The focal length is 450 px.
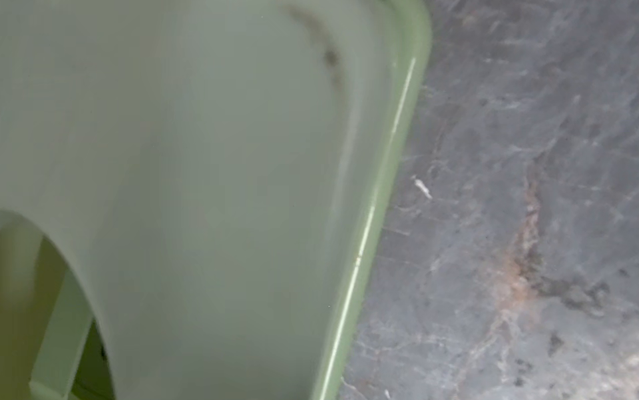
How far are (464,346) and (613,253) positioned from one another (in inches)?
1.86

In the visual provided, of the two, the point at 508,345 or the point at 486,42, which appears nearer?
the point at 486,42

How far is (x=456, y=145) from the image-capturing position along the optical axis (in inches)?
5.98

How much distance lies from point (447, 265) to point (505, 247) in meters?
0.016

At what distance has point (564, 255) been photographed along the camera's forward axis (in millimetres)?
157

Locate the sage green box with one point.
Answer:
(152, 93)

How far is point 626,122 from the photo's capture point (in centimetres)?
14.5

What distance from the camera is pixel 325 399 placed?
18.0cm

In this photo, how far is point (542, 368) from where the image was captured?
0.167 meters

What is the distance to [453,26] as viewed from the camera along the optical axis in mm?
143

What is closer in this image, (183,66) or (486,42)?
(183,66)

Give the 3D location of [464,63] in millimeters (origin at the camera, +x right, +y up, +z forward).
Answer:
(38, 37, 145)

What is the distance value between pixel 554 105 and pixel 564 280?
1.88 inches

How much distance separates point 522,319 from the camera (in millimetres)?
164

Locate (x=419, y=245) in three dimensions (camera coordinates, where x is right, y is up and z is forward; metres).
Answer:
(0.029, -0.013, 0.162)

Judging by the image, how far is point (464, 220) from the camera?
6.21 inches

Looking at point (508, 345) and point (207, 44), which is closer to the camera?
point (207, 44)
